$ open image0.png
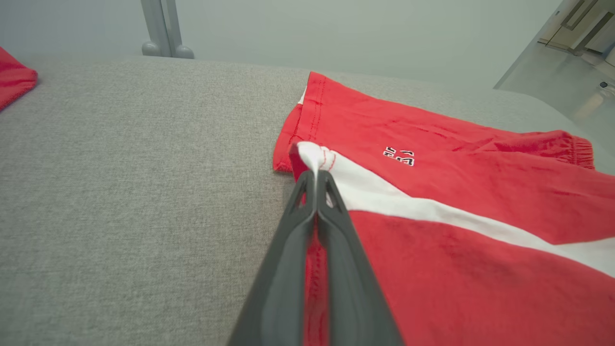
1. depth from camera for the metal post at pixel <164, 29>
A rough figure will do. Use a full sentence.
Along the camera's viewing axis, the metal post at pixel <164, 29> is 49 cm out.
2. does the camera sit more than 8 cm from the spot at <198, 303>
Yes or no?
yes
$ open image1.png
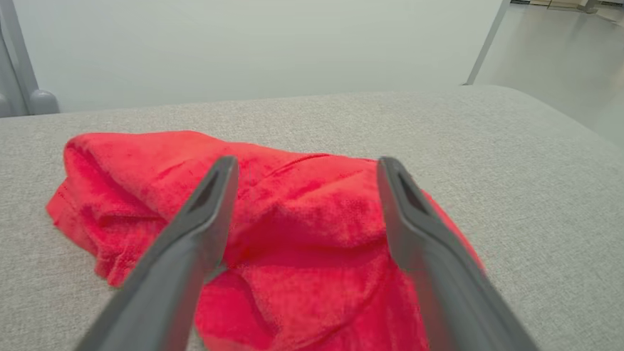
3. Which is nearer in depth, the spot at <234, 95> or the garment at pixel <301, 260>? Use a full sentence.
Measured from the camera, the closer of the spot at <234, 95> and the garment at pixel <301, 260> is the garment at pixel <301, 260>.
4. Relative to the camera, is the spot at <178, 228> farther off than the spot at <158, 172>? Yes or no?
no
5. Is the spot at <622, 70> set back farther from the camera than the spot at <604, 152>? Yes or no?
yes
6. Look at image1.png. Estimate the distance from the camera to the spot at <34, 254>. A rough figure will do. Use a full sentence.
Seen from the camera, the spot at <34, 254> lies at a depth of 20 cm.
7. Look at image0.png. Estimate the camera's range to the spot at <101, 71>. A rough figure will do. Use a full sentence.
Along the camera's viewing axis, the spot at <101, 71> is 23 cm out.
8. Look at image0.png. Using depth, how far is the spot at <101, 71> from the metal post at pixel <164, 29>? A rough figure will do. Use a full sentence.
From the spot at <101, 71> to the metal post at pixel <164, 29> it is 34 cm.
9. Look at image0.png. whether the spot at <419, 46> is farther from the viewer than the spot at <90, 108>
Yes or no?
yes
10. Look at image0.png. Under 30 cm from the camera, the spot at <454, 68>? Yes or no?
no
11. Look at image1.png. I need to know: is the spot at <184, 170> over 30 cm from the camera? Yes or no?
no
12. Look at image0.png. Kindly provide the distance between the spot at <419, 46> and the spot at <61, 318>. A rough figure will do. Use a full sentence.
The segment joining the spot at <419, 46> and the spot at <61, 318> has a length of 76 cm.
